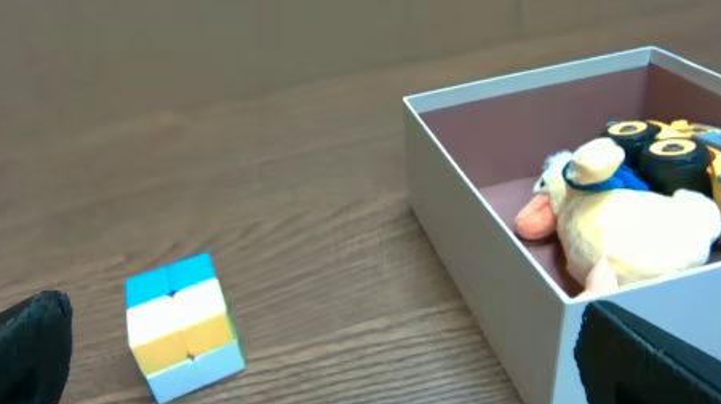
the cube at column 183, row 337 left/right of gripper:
left
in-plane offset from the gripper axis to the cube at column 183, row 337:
7.2 centimetres to the left; 13.3 centimetres down
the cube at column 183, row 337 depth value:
25.9 centimetres
